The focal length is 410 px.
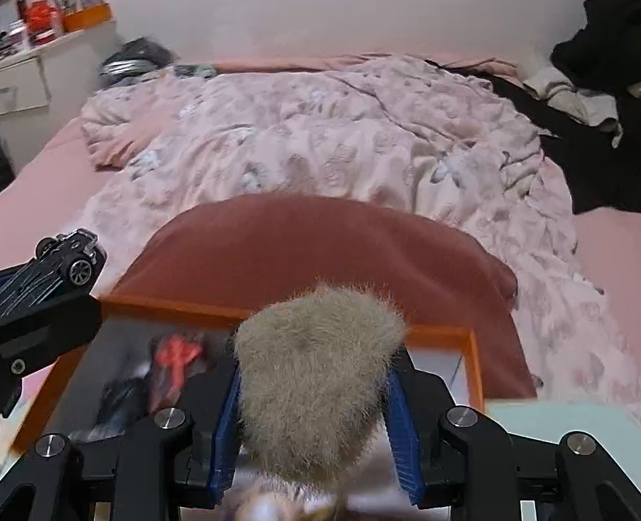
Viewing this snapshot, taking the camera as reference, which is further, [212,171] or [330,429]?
[212,171]

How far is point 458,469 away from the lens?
65 mm

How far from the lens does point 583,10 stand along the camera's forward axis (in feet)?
2.753

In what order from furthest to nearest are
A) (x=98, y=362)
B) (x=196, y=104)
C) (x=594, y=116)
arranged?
(x=594, y=116)
(x=196, y=104)
(x=98, y=362)

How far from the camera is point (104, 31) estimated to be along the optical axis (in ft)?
3.576

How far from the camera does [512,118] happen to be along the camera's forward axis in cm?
81.1

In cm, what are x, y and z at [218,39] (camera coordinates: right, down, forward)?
(-33.2, -71.5, 115.3)

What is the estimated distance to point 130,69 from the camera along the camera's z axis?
1124 mm

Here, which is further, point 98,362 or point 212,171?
point 212,171

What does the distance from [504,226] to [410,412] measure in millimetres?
517

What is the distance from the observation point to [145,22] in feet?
3.684

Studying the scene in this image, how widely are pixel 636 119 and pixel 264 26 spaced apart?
3.603 ft

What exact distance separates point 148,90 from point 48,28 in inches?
19.17

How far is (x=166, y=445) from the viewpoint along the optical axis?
6.8 cm

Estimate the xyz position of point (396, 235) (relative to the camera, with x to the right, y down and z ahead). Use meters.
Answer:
(0.056, -0.018, 0.298)

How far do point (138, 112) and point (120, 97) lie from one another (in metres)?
0.085

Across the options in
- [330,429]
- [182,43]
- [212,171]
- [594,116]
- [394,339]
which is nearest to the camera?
[330,429]

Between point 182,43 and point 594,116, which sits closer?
point 594,116

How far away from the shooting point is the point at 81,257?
12.5 centimetres

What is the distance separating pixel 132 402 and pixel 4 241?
2.275 ft

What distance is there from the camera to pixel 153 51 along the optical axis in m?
1.158

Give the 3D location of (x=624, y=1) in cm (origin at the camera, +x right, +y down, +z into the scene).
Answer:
(80.1, -65.8, 67.1)

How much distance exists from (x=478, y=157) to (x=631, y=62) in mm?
574
